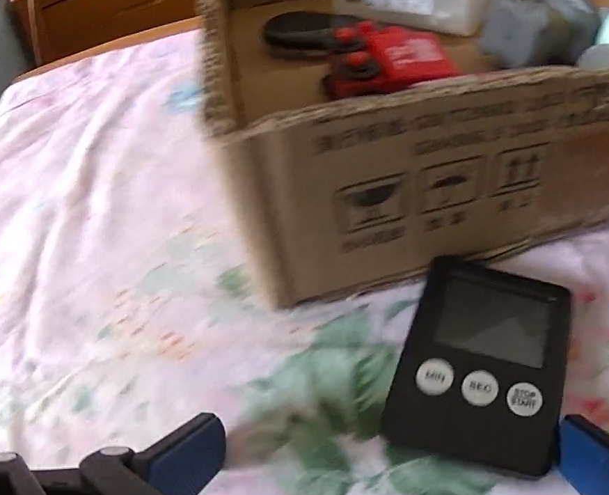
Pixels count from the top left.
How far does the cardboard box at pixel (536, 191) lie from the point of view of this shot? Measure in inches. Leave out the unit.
6.2
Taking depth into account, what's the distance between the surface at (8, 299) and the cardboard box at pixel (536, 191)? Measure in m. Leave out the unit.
0.215
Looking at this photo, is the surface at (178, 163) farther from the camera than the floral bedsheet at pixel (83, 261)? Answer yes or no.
yes
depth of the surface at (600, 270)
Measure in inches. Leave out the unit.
6.7
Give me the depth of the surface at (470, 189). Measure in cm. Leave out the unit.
15.0
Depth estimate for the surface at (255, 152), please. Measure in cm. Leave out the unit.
12.3
